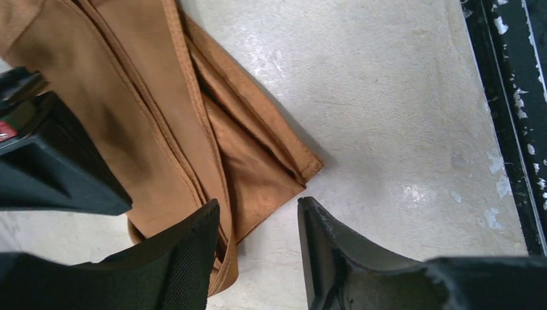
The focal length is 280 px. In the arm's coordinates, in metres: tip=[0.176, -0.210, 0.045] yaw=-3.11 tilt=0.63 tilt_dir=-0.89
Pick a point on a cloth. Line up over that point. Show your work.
Cloth: at (198, 143)
Spot straight below the gripper: (284, 183)
Offset right in the image ≈ -0.062 m
Offset up in the image ≈ 0.018 m
Image right, in the arm's axes = (cos(yaw), sin(yaw)) = (cos(-3.11), sin(-3.11)) = (-1.000, -0.032)
Image up, in the arm's axes = (-sin(yaw), cos(yaw)) = (0.032, -1.000)
Move = offset right × image right + offset up × image up = -0.062 × (-1.000, -0.032) + 0.018 × (0.032, -1.000) = (0.063, -0.016) m
Goal = tip + move = (0.176, -0.210) + (0.063, -0.016) = (0.239, -0.226) m
Distance to move = √(0.063² + (-0.016)²) = 0.065 m
Lined up before moving (within 0.02 m)? 0.065 ≥ 0.02, so no
